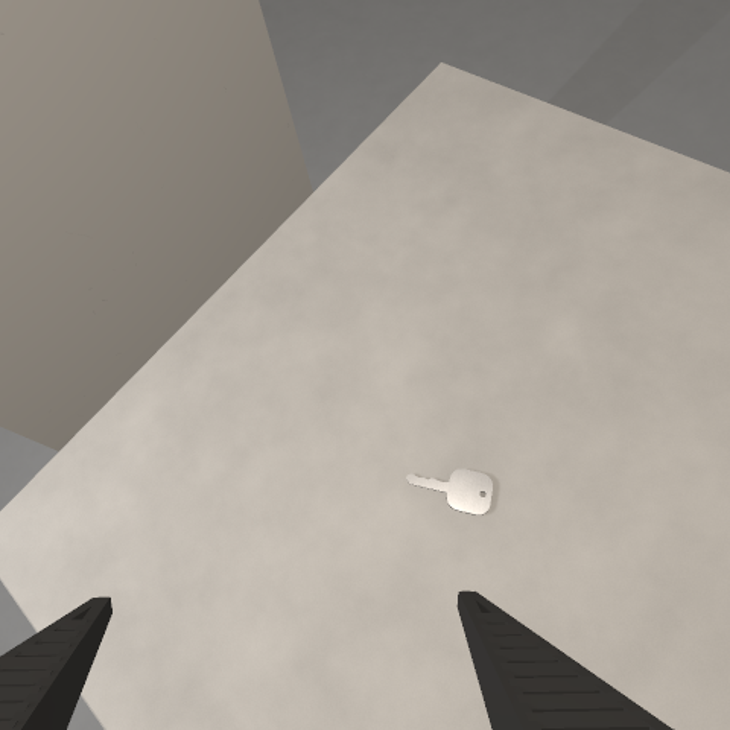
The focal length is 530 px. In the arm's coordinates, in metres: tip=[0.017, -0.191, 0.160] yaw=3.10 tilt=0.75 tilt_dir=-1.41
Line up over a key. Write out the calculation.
Key: pixel (461, 490)
Going straight down, the gripper lands at: (365, 606)
Error right in the image ≈ 0.064 m
Error up in the image ≈ 0.066 m
Image right, in the arm's axes = (cos(yaw), sin(yaw)) = (cos(3.10), sin(3.10)) = (-0.999, 0.042)
Image up, in the arm's axes = (-sin(yaw), cos(yaw)) = (-0.042, -0.999)
Move = error right × image right + error up × image up = 0.064 × (-0.999, 0.042) + 0.066 × (-0.042, -0.999) = (-0.067, -0.063) m
Goal = tip + move = (0.017, -0.191) + (-0.067, -0.063) = (-0.050, -0.254) m
Length of the move = √((-0.067)² + (-0.063)²) = 0.092 m
Lined up before the move (within 0.02 m)? 0.092 ≥ 0.02, so no
